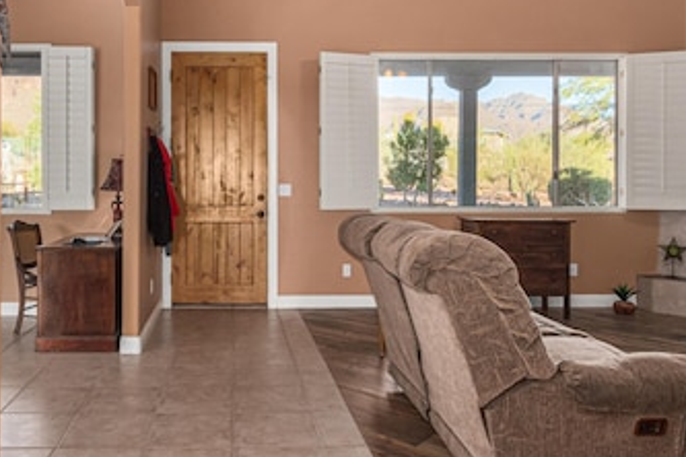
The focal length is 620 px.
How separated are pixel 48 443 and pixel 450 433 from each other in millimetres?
1808

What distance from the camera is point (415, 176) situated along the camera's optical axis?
602cm

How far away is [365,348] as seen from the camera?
15.1ft

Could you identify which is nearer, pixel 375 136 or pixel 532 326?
pixel 532 326

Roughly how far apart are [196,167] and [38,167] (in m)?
1.54

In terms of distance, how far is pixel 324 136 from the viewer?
5.60m

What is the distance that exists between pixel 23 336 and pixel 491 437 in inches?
146

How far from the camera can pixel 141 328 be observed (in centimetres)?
440

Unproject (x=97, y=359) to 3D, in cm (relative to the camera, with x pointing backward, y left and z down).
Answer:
(-412, 169, 90)

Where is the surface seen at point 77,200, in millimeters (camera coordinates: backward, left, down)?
(-5482, 2490, -256)

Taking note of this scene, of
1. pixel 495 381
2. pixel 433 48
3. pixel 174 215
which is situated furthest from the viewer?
pixel 433 48

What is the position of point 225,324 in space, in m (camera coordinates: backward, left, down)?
(-5.16, 1.00, 0.79)

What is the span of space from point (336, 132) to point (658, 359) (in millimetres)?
3623

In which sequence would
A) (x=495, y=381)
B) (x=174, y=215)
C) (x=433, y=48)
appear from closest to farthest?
(x=495, y=381) < (x=174, y=215) < (x=433, y=48)

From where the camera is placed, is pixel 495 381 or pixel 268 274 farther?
pixel 268 274

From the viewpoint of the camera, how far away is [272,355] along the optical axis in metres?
4.35

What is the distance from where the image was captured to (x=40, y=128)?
5.43 meters

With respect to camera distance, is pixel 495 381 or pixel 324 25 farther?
pixel 324 25

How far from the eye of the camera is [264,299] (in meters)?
5.83

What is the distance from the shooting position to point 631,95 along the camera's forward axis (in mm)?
6103

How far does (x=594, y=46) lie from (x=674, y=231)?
6.07 feet

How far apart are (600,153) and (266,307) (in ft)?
11.3

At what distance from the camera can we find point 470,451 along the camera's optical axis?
2623 millimetres
